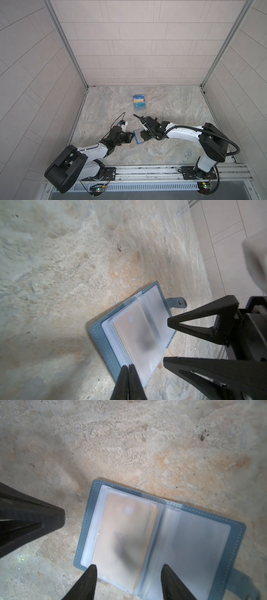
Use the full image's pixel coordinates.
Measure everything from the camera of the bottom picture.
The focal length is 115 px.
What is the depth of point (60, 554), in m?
0.151
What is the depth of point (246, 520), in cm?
11.3
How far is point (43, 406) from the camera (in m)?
0.154
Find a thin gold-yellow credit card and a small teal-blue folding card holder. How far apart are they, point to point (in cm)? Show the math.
Thin gold-yellow credit card: at (124, 533), depth ≈ 12.6 cm
Small teal-blue folding card holder: at (234, 537), depth ≈ 10.7 cm
Difference across the image ≈ 10.3 cm
Depth difference = 12.6 - 10.7 = 1.9 cm
Total distance = √(difference across the image² + depth difference²) = √(10.3² + 1.9²) = 10.5 cm
